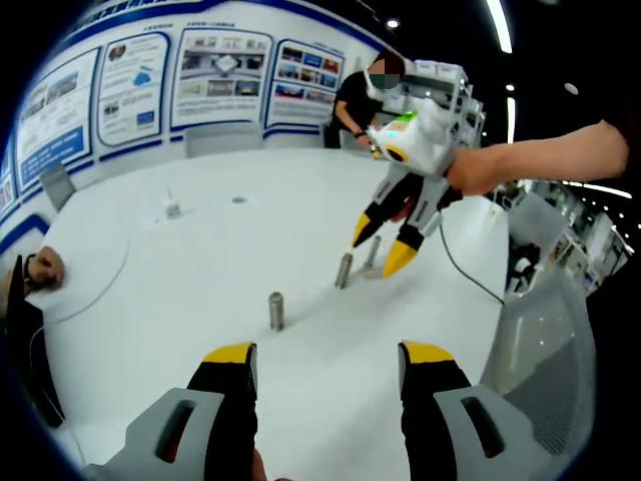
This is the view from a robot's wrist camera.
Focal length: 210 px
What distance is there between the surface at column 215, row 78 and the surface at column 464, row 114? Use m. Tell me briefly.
From the surface at column 215, row 78 to the surface at column 464, row 114 it is 2.907m.
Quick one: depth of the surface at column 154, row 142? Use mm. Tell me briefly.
From the lens, the surface at column 154, row 142 is about 1278mm away.
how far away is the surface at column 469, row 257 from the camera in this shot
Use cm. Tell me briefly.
The surface at column 469, row 257 is at a depth of 45.3cm.
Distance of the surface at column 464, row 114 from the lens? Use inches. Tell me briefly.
Measured from the camera, the surface at column 464, row 114 is 76.8in away.
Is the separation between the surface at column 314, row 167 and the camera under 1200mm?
Yes
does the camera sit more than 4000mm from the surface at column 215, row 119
No
